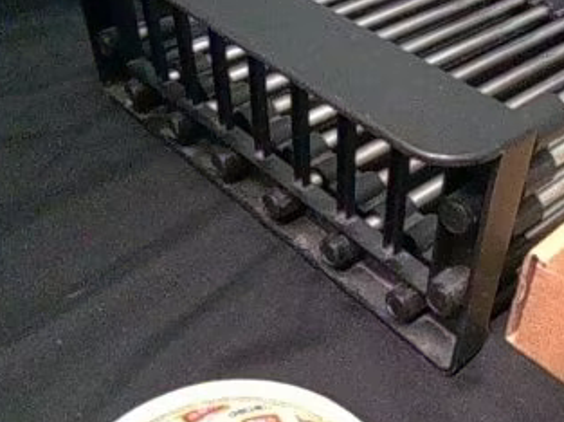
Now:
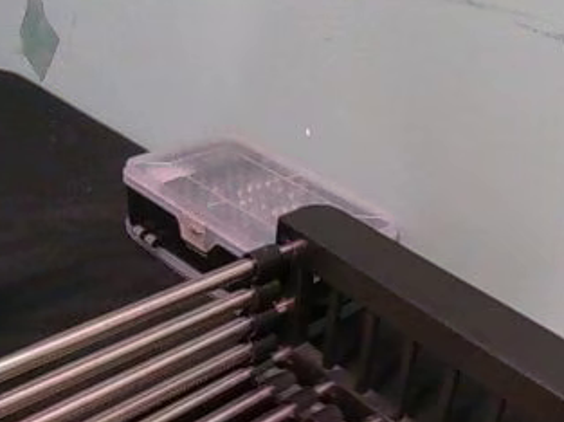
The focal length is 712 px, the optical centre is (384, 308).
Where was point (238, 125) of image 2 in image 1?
out of view
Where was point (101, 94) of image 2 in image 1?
out of view
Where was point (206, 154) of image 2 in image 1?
out of view
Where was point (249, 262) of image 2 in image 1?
out of view
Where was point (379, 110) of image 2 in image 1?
out of view
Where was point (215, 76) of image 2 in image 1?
out of view
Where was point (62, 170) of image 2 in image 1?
out of view
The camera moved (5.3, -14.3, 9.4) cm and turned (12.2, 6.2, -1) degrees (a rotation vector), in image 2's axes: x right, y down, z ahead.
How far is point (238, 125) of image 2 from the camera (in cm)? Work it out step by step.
Same point in image 1: out of view, so can't triangulate
Depth by eye ≈ 49.6 cm
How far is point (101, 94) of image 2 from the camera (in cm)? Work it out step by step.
Same point in image 1: out of view, so can't triangulate
Depth by eye ≈ 60.5 cm
